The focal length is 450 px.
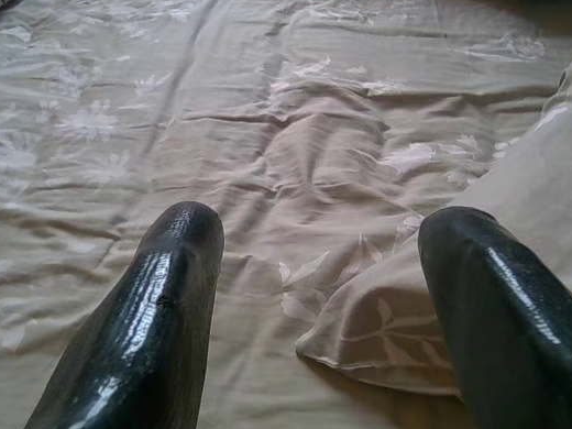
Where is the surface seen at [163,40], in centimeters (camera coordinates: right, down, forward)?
(-20.4, -29.0, 72.5)

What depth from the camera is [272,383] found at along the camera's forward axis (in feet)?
1.135

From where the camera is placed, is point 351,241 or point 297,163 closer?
point 351,241

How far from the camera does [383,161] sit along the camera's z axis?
529 mm

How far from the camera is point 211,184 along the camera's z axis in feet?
1.633

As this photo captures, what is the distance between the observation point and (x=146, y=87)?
0.632 meters

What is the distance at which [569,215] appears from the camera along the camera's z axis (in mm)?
326

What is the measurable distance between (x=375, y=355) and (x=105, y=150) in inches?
15.72

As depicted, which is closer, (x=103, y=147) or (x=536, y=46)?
(x=103, y=147)

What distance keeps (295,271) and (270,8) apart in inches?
22.80

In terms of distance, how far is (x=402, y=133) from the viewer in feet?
1.857

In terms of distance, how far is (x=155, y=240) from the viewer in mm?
81

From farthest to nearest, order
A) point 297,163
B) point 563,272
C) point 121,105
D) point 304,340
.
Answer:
point 121,105 → point 297,163 → point 304,340 → point 563,272

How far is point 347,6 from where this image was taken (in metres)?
0.798

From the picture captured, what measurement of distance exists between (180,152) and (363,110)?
0.249 metres

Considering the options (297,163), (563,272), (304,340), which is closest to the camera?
(563,272)

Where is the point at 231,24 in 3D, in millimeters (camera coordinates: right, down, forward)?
(-95, -329, 756)

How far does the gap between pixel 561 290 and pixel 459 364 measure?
0.102 feet

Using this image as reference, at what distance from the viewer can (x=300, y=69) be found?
2.169 ft

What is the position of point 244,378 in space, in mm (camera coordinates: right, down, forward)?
(-32, 129, 349)

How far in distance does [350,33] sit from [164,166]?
412 mm

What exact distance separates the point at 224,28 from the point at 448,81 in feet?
1.256
